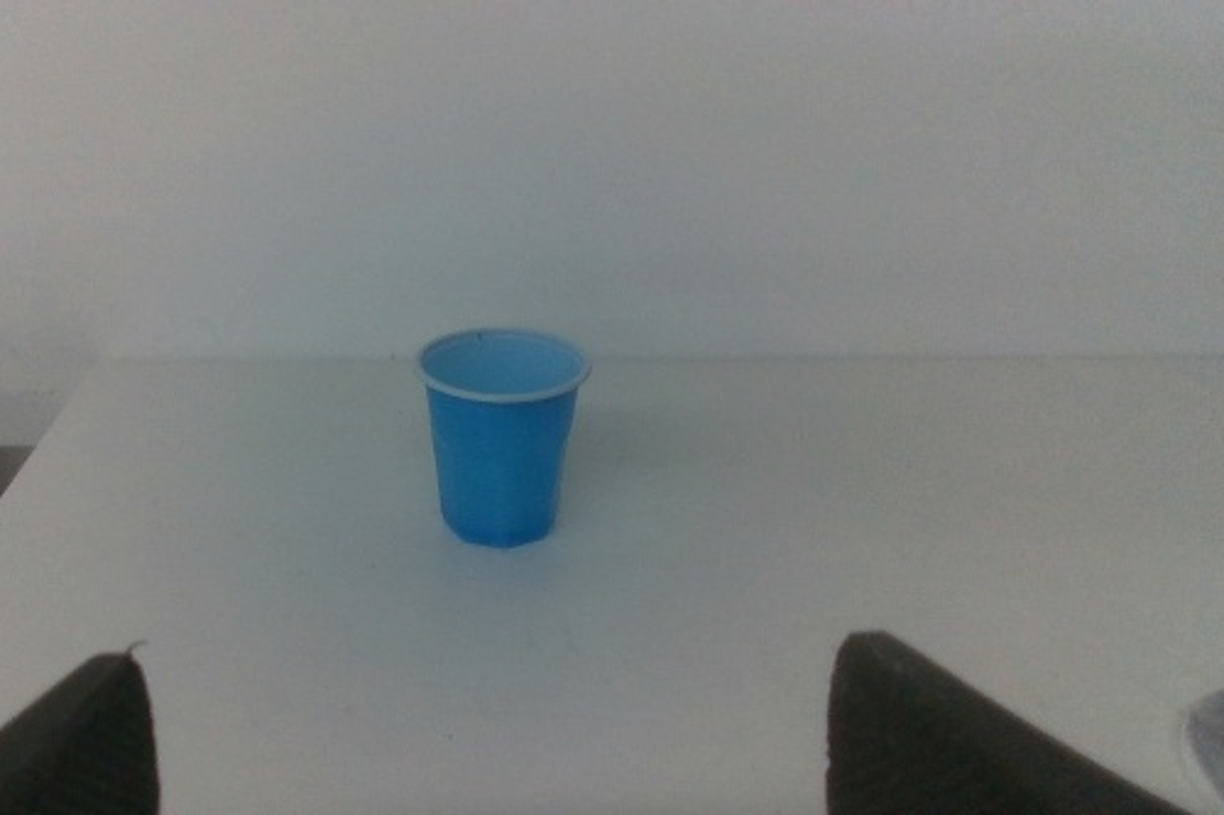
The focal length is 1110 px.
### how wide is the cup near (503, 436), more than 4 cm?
yes

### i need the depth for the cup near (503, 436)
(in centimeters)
43.0 cm

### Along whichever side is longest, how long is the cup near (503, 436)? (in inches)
3.7 in

